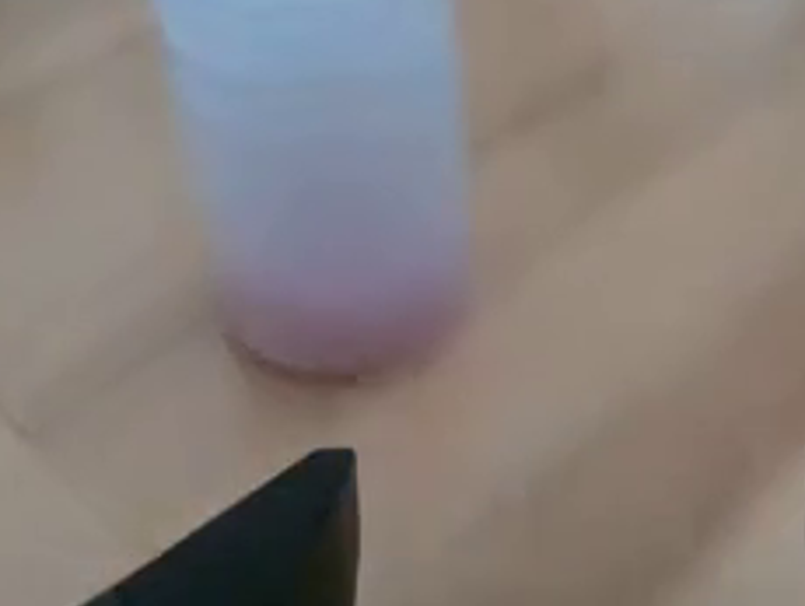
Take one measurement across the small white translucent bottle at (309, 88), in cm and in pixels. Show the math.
Real size ≈ 3.2 cm
Endpoints: (175, 115), (457, 59)
Size in the image = √((457 − 175)² + (115 − 59)²) = 288 px
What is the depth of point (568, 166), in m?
0.179
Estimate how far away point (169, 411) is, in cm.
14.4
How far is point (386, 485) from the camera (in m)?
0.135
